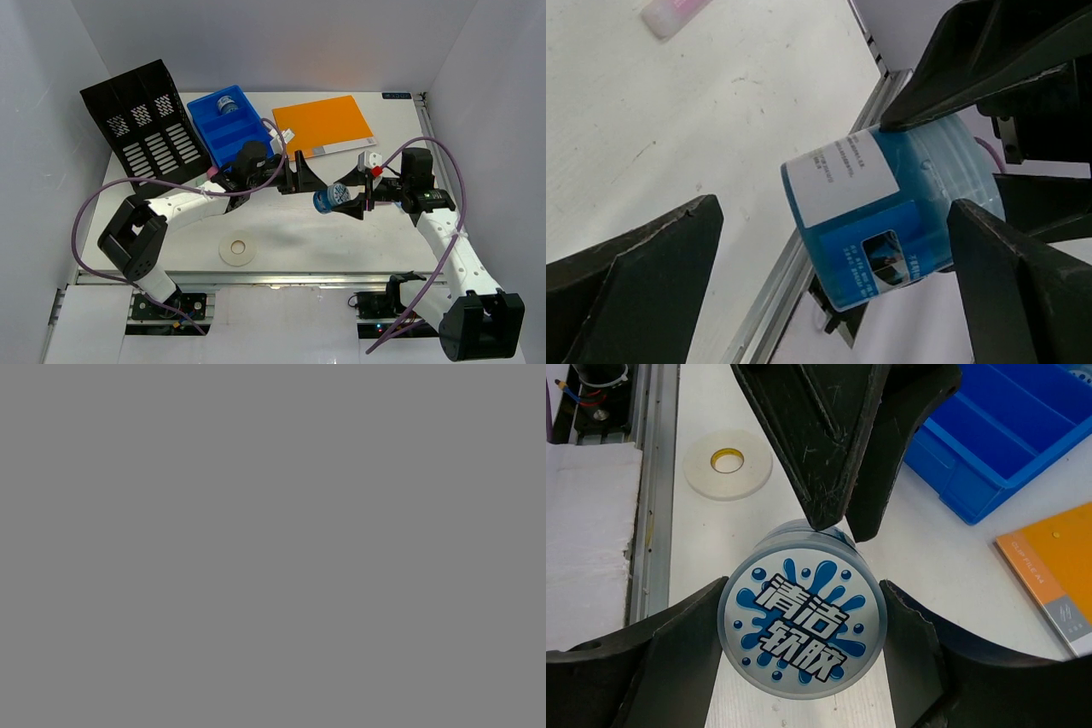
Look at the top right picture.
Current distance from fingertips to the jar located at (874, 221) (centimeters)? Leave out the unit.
1.5

